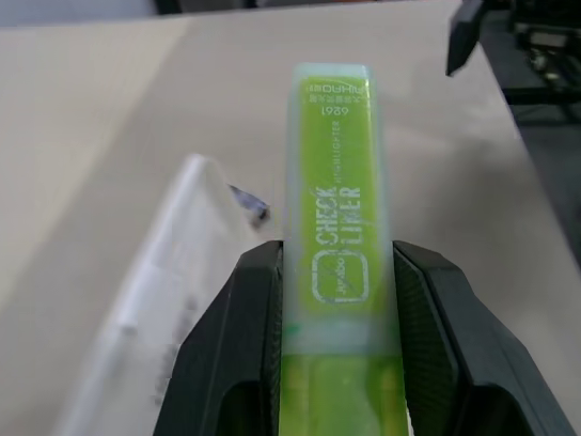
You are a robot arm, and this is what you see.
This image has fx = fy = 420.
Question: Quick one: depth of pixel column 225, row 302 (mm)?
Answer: 69 millimeters.

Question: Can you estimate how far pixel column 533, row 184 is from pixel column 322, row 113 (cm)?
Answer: 27.6 centimeters.

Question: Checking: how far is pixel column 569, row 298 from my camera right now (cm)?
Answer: 24.4 centimeters.

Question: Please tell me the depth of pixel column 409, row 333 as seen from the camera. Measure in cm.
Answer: 7.6 centimeters.

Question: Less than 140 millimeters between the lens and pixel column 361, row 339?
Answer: Yes.

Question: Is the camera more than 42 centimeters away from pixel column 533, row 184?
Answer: No.

